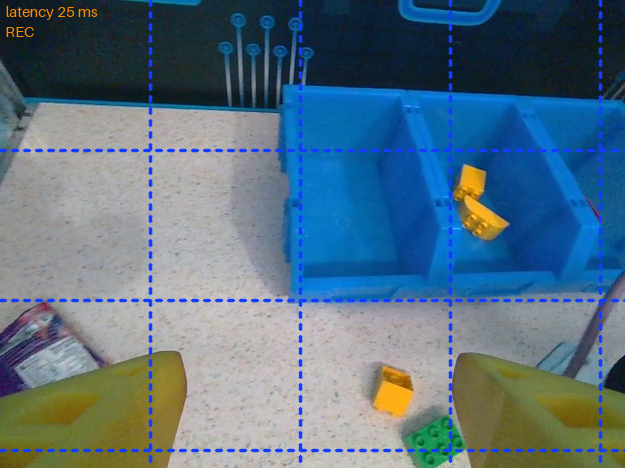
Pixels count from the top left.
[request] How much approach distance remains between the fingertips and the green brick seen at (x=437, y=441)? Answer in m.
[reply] 0.157 metres
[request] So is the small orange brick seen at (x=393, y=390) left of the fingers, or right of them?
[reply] right
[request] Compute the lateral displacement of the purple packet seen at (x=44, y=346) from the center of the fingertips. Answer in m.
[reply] 0.248 metres to the left
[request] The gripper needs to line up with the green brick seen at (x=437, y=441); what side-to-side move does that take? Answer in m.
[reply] 0.110 metres to the right
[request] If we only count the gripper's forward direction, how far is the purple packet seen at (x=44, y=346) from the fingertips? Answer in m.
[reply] 0.186 metres
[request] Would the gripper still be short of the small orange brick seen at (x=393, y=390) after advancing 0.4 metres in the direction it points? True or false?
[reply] false
